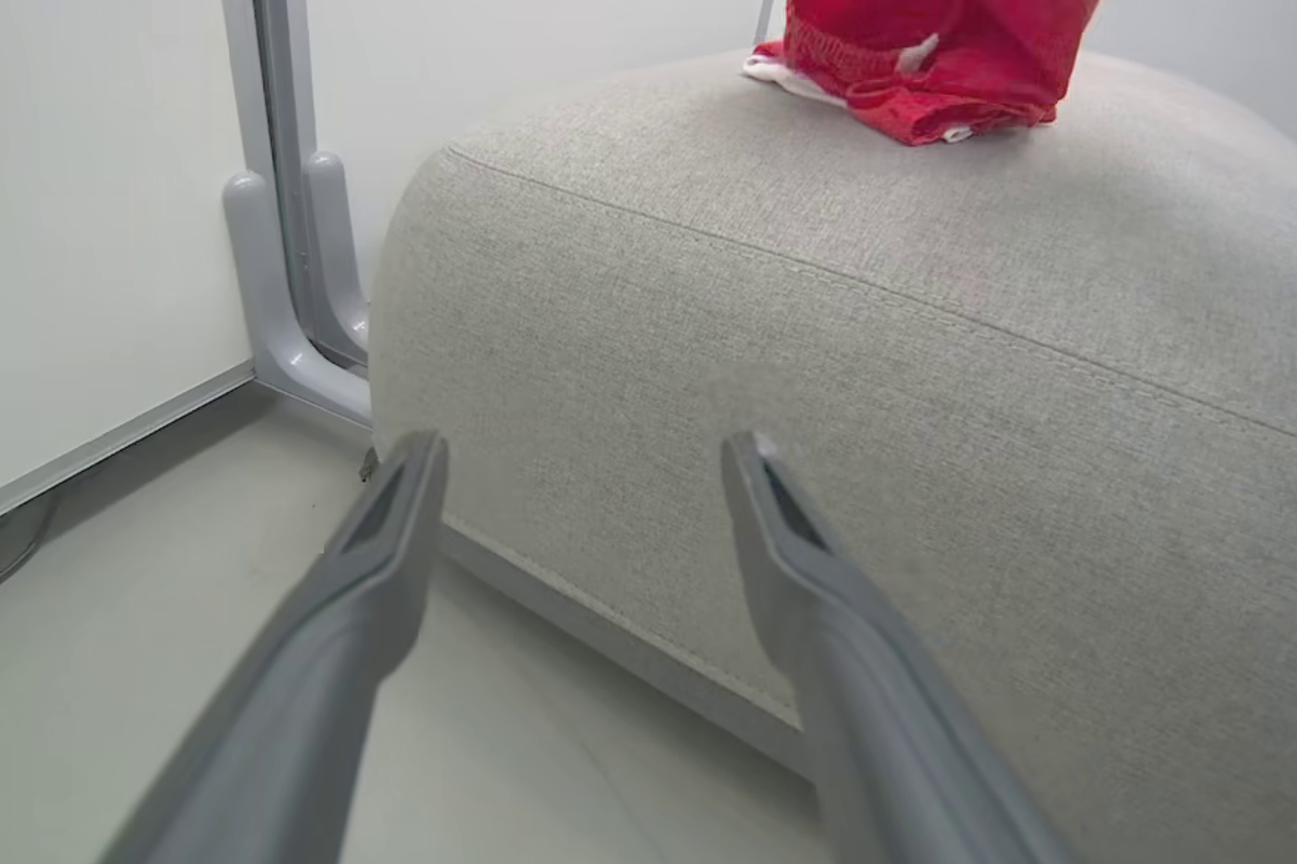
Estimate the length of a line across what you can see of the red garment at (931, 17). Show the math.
Actual size ≈ 13.9 cm
Edge pixels: (788, 17), (1087, 17)
Size in the image = 1087 - 788 = 299 px
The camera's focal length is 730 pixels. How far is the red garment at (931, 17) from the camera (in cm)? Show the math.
Distance = focal length * actual size / size in the image = 730 * 13.9 / 299 = 33.9 cm
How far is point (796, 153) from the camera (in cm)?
34.2
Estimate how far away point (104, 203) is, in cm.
48.2
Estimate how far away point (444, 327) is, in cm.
38.7
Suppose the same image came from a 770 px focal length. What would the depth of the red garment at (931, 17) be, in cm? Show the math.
Distance = focal length * actual size / size in the image = 770 * 13.9 / 299 = 35.8 cm
